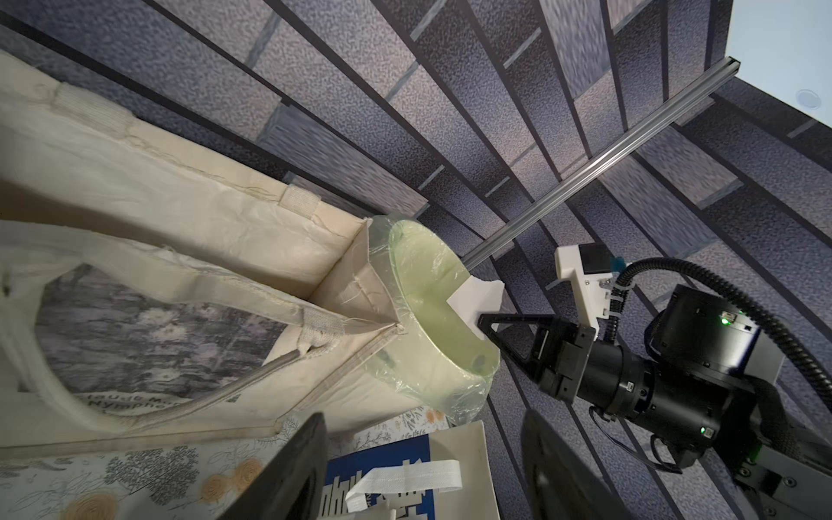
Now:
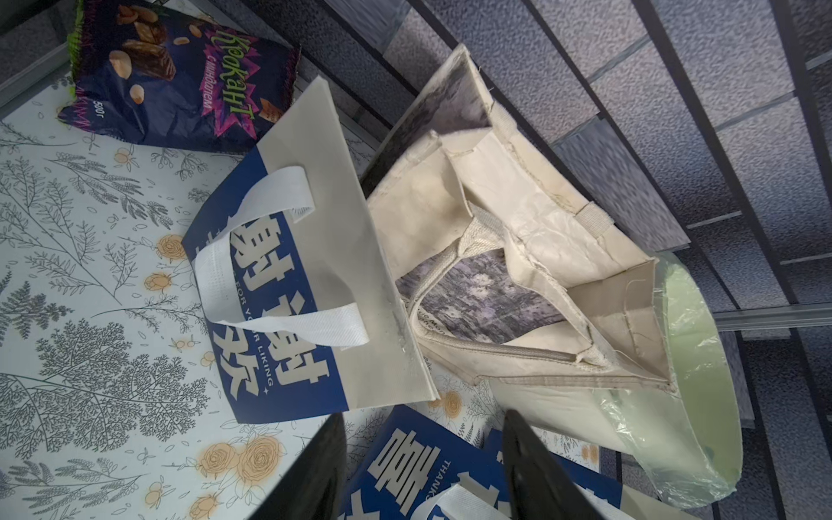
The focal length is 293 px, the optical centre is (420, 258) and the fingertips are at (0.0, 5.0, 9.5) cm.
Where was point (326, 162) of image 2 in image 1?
out of view
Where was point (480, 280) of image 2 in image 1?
[154, 318]
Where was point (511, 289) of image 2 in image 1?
[209, 310]
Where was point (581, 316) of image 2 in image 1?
[294, 302]
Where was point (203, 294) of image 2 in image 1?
out of view
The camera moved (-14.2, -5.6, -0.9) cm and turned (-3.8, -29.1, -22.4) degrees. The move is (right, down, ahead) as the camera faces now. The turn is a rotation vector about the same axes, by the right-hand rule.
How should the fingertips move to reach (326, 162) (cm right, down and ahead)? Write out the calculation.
Same point in image 1: out of view, so can't triangulate
Depth ≈ 18.0 cm
Right of the camera ≈ -5.8 cm
Down from the camera ≈ -5.5 cm
From the fingertips = (right, down, depth) − fingertips = (-5.8, -5.5, 18.0) − (0.0, 5.0, 9.5) = (-5.8, -10.5, 8.5) cm
Between the fingers? no
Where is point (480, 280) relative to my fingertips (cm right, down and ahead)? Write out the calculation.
Same point in image 1: (154, 318)
Lens distortion: small
Corrected for the turn = (154, 318) rotated by (3.8, 29.1, 22.4) degrees = (351, 231)
Disparity in x = 351 − 480 = -129 px
Pixels from centre = 351 − 420 = -69 px
Depth = (focal length × move right − pixels from centre × move ahead) ÷ disparity = (293 × (-14.2) − (-69) × (-0.9)) ÷ (-129) = (-4160.6 − 62.1) ÷ (-129) = -4222.7 ÷ (-129) = 32.7 cm
Right of the camera ≈ 6.7 cm
Down from the camera ≈ 2.3 cm
From the fingertips = (right, down, depth) − fingertips = (6.7, 2.3, 32.7) − (0.0, 5.0, 9.5) = (6.7, -2.7, 23.2) cm
Between the fingers? no
